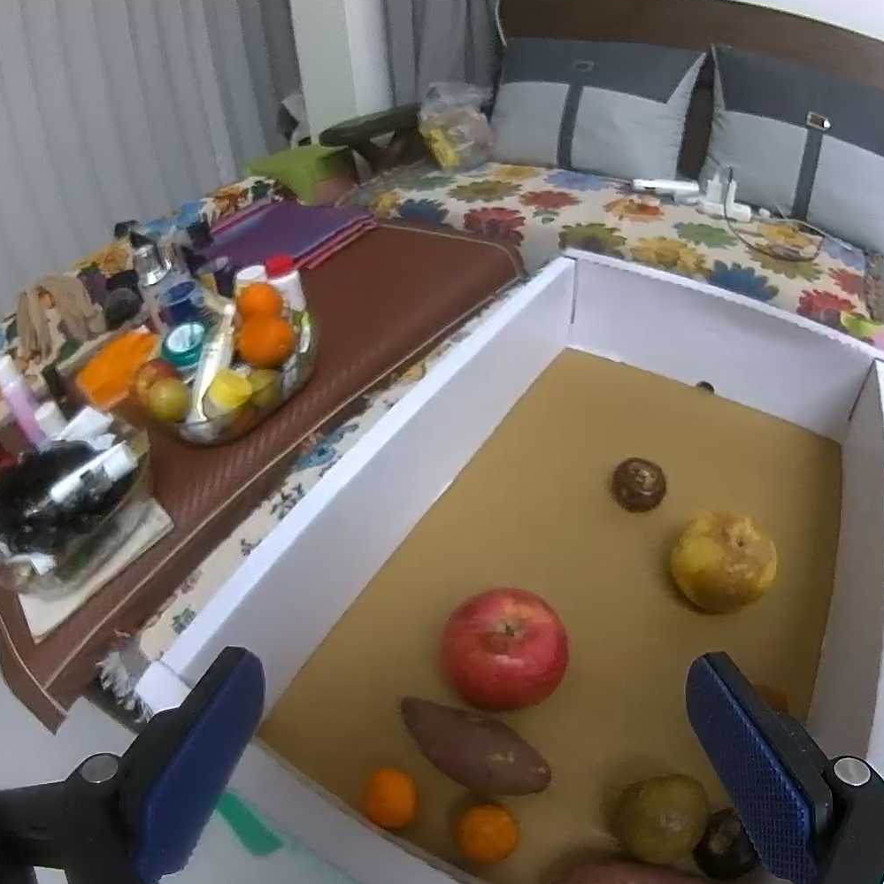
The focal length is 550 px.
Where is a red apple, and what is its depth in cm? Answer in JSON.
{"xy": [503, 647], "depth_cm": 26.6}
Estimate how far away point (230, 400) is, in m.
0.526
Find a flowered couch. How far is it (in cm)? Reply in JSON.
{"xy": [657, 218], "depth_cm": 99.5}
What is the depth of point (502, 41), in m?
1.225
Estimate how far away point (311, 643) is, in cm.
32.0
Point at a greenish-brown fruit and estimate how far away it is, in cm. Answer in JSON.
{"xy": [665, 819], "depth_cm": 21.4}
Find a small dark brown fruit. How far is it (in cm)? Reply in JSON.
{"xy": [641, 485], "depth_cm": 37.7}
